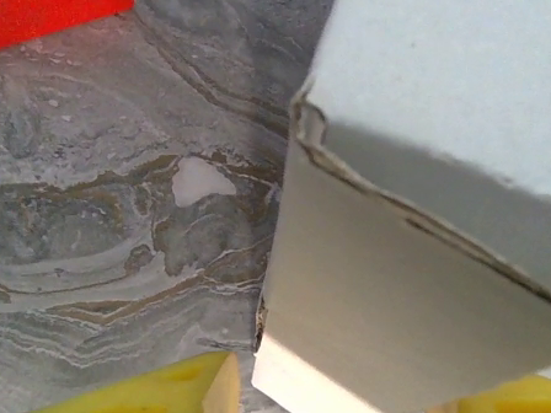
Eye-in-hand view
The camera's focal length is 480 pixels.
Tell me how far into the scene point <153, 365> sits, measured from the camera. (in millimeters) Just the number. 146
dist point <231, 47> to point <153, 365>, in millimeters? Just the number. 125
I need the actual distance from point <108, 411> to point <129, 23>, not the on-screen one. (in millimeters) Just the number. 154
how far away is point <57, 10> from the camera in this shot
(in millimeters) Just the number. 167
